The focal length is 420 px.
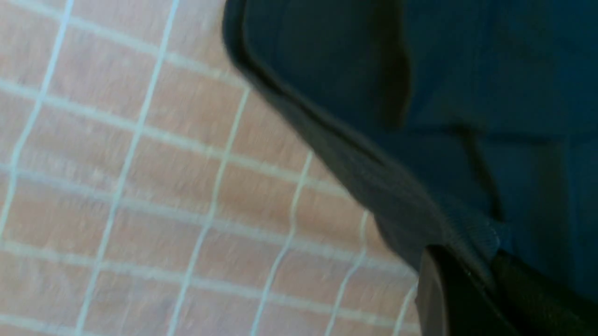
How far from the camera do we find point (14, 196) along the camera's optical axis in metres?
0.230

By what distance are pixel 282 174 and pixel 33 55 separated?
5.86 inches

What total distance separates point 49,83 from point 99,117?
3.0 cm

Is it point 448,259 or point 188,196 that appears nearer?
point 448,259

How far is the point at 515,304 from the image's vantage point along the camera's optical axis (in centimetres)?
9.2

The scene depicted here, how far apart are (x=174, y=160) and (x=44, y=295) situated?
0.104 m

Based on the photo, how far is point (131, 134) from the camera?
239mm

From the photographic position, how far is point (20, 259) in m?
0.233

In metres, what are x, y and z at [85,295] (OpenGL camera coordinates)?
(-0.122, -0.070, -0.241)

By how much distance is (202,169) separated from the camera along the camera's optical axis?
25.2cm

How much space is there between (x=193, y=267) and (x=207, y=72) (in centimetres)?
11.7

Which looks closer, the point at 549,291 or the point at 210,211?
the point at 549,291

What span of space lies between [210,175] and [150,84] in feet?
0.202

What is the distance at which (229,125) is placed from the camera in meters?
0.252

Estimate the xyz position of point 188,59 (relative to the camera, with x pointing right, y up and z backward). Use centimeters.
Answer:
(-6.3, 6.5, -24.2)

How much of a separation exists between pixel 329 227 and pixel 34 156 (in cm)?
17.7

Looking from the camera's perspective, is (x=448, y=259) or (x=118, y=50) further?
(x=118, y=50)

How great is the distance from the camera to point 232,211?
26.0cm

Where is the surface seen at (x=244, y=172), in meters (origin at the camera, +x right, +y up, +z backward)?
(-0.034, 0.000, -0.259)

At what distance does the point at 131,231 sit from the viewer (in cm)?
24.5

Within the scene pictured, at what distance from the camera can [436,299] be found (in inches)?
3.99
